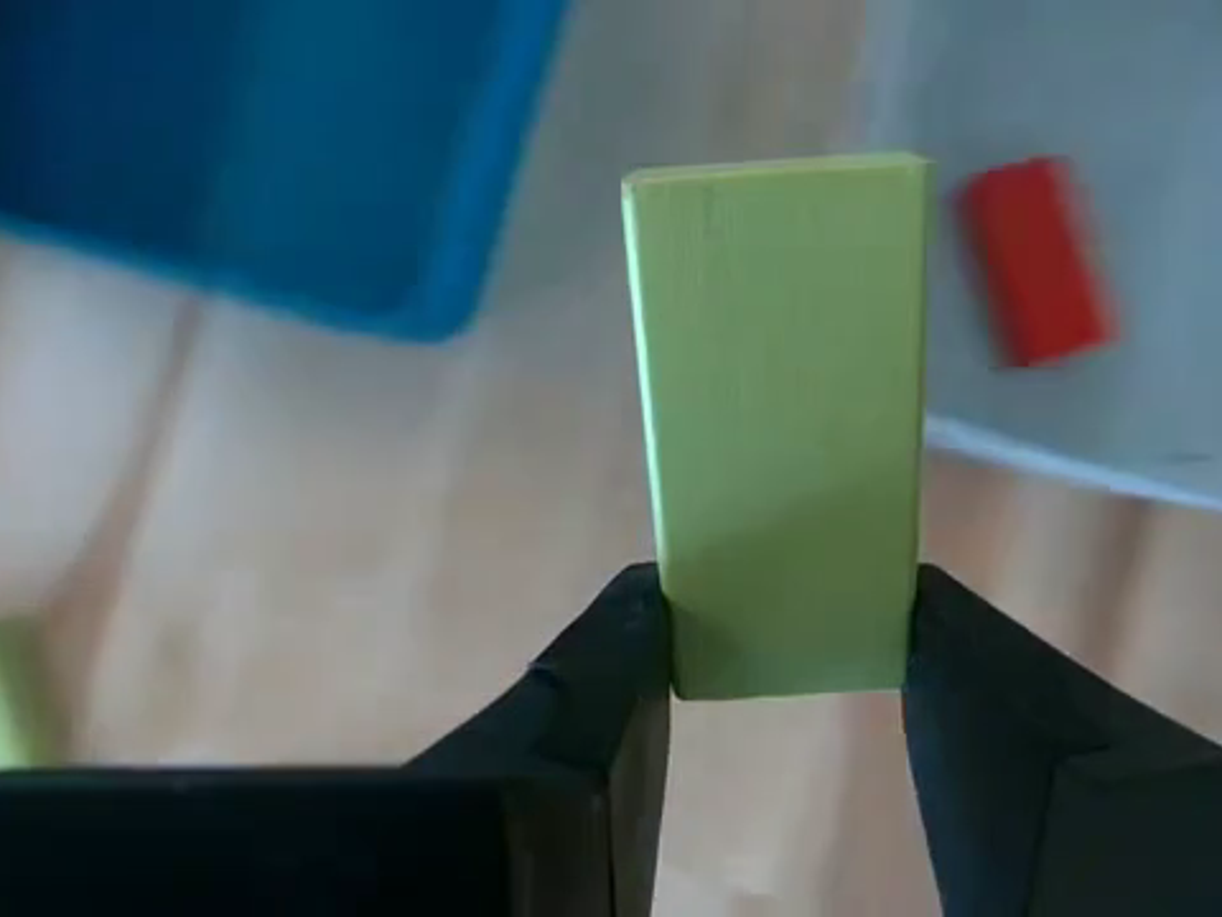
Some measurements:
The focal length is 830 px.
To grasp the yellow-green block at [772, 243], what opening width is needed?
About 1.1 in.
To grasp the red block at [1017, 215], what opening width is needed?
About 1.2 in.
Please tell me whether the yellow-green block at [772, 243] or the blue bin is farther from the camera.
The blue bin.
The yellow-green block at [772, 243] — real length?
About 2.3 in.
